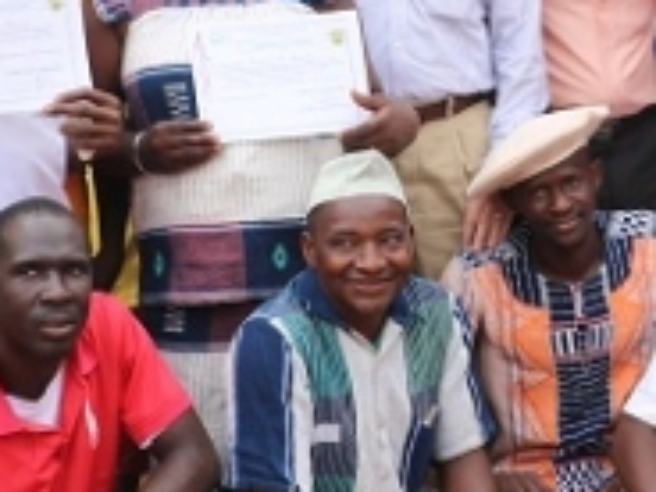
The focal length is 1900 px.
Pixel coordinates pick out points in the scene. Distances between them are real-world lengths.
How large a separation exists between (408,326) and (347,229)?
0.30m

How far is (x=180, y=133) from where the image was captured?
3.82m

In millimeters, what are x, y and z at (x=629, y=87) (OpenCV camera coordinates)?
(700, -368, 4366)

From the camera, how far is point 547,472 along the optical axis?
166 inches

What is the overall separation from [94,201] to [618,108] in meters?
1.22

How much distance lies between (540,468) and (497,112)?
31.4 inches

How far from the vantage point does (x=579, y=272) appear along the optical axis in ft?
13.6

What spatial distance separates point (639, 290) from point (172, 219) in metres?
1.05

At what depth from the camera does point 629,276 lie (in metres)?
4.18

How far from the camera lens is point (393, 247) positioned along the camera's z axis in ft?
12.4

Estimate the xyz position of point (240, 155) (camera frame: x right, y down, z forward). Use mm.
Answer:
(-177, -186, 3900)

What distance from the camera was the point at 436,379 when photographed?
3.96m

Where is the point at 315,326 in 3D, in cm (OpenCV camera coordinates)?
(-2, 16, 382)

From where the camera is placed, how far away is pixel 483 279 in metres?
4.15

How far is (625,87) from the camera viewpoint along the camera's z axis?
4367mm

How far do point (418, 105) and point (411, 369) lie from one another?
0.63 m

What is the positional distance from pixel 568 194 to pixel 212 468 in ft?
3.13

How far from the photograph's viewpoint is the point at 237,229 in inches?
155
